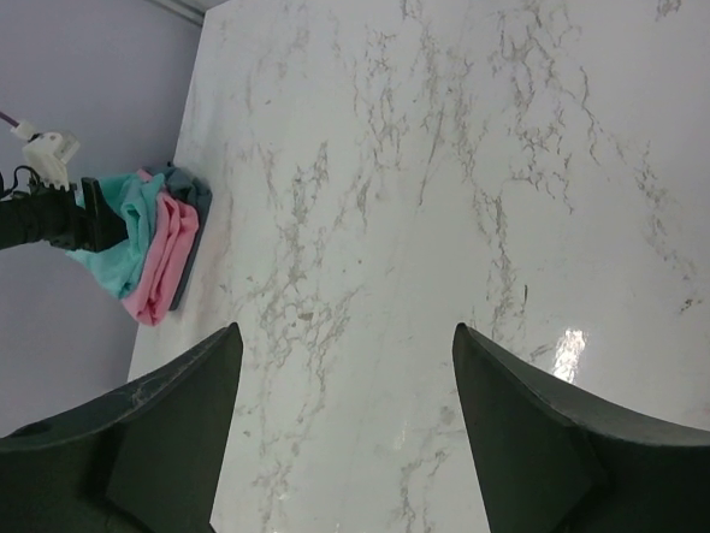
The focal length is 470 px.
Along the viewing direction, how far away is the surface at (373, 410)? 403 mm
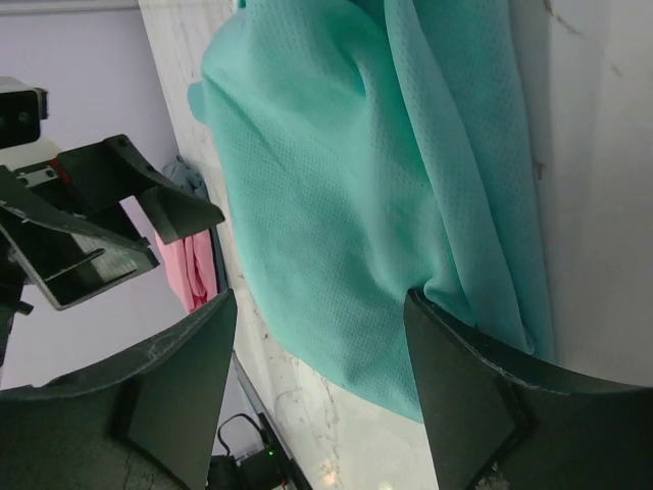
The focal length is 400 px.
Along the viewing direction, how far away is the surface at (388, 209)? 133 mm
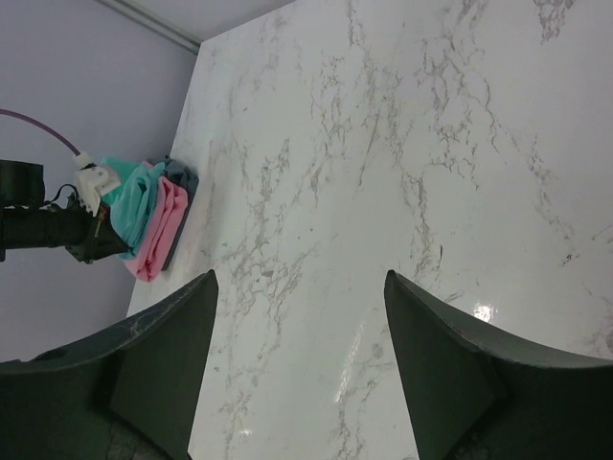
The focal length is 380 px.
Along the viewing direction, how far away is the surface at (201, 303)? 128 mm
